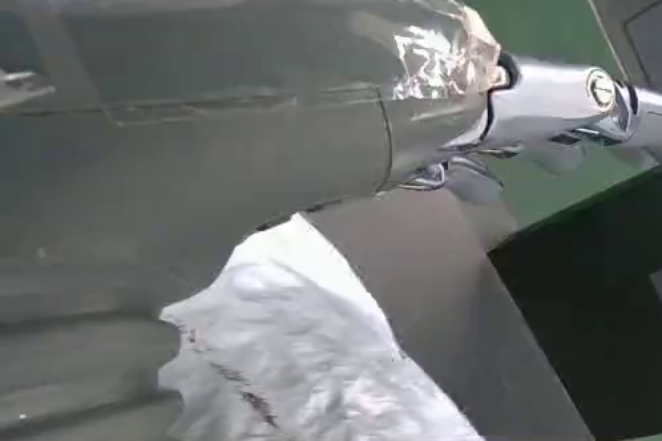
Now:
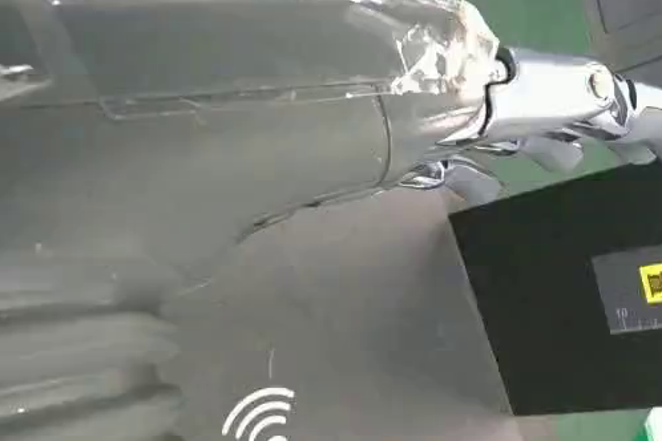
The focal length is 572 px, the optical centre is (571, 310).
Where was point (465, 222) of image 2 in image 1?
[504, 253]
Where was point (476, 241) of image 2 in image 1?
[520, 271]
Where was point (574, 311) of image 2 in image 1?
[641, 331]
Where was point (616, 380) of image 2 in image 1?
out of view
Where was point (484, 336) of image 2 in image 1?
[550, 370]
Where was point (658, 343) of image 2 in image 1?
out of view
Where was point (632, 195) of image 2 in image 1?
out of view
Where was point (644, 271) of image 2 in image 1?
out of view
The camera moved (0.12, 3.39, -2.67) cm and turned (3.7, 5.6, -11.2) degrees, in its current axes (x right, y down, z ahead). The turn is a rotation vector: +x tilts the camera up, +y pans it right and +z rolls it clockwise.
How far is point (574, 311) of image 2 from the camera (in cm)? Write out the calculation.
In image 1: (641, 331)
Lens distortion: small
Corrected for the turn = (641, 331) rotated by (-3.7, -5.6, 11.2) degrees = (576, 375)
Parallax in y = 375 − 311 = 64 px
Pixels from centre = 375 − 310 = 65 px
Depth = (focal length × move down − pixels from centre × move ahead) ÷ parallax = (572 × 3.39 − 65 × (-2.67)) ÷ 64 = (1939.08 − (-173.55)) ÷ 64 = 2112.63 ÷ 64 = 33.0 cm
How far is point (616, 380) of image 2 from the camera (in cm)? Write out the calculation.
In image 1: out of view, so can't triangulate
Estimated depth ≈ 32.9 cm
